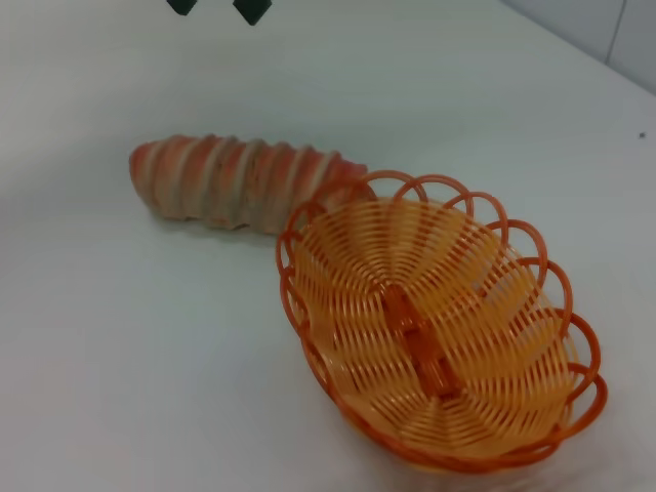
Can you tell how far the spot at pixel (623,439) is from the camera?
about 0.268 meters
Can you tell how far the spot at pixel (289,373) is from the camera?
about 0.295 meters
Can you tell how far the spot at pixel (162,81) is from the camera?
about 0.536 meters
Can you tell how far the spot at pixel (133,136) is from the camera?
about 0.464 meters
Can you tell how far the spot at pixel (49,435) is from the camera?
about 0.270 meters
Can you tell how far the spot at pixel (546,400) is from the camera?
about 0.249 meters
